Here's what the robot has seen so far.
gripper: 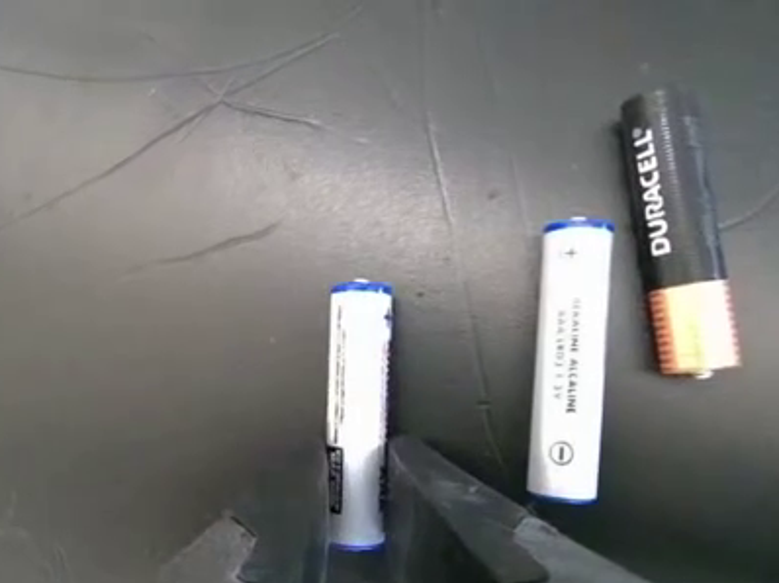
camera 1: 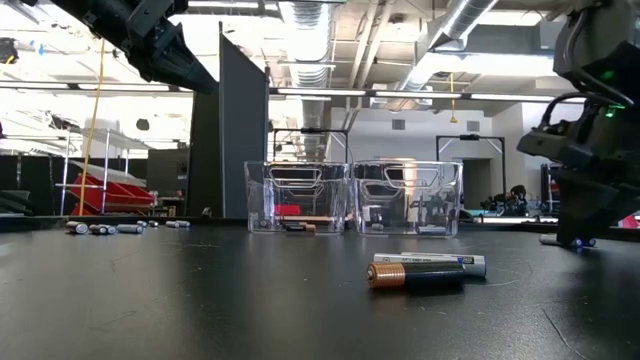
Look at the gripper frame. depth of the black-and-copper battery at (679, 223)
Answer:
10 centimeters
